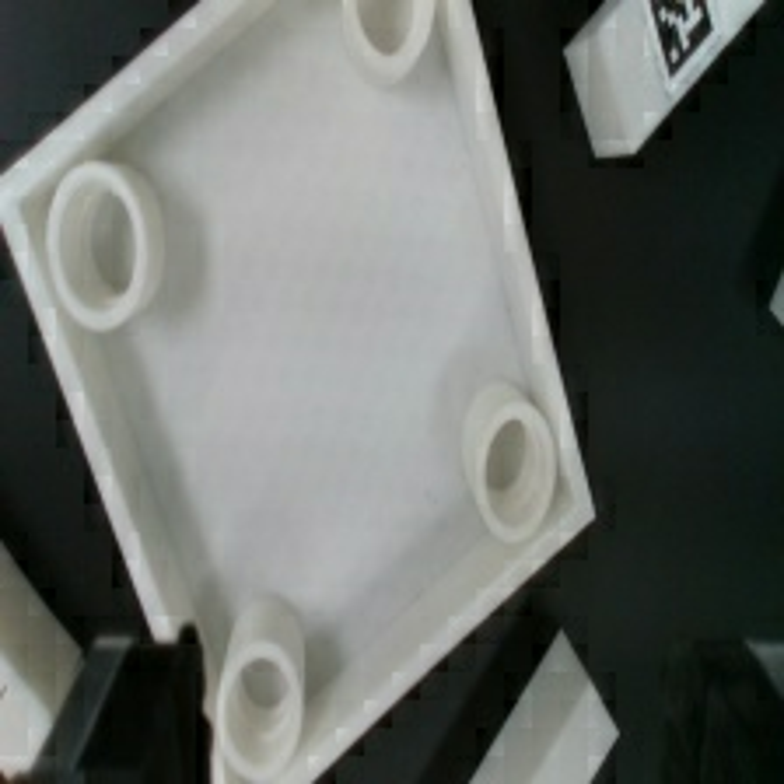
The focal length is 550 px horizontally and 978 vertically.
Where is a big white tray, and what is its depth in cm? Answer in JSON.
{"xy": [316, 351], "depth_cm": 23.0}
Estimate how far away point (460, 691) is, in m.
0.259
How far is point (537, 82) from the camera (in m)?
0.235
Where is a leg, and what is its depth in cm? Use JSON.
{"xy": [666, 64], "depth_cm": 21.4}
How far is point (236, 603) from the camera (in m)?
0.237
